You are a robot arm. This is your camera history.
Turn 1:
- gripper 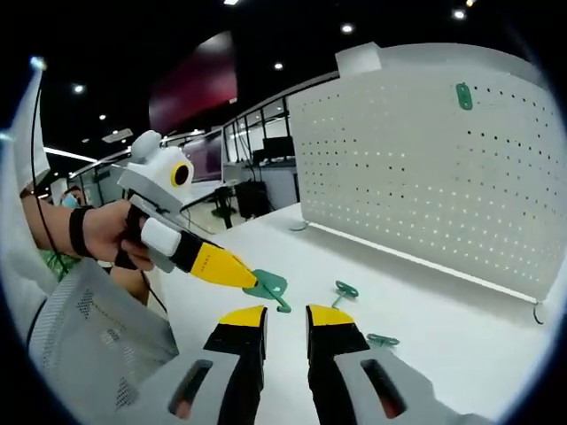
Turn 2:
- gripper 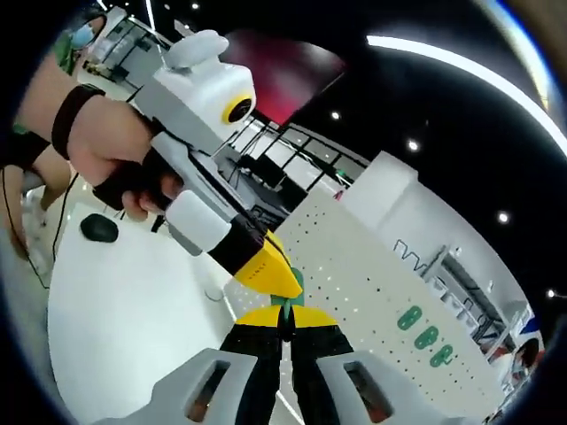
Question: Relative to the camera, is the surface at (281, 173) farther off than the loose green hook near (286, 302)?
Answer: yes

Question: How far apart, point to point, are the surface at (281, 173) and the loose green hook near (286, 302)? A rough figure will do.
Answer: 294 cm

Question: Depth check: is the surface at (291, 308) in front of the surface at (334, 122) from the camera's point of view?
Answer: yes

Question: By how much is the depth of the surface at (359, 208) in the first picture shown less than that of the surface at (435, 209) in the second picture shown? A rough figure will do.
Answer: 173 cm

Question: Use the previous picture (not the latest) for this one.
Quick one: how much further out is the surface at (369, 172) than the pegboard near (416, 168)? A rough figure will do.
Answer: 8 cm

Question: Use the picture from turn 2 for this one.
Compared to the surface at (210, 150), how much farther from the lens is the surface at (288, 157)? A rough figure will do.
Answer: 452 cm

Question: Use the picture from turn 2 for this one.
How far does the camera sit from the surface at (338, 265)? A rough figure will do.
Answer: 32 cm

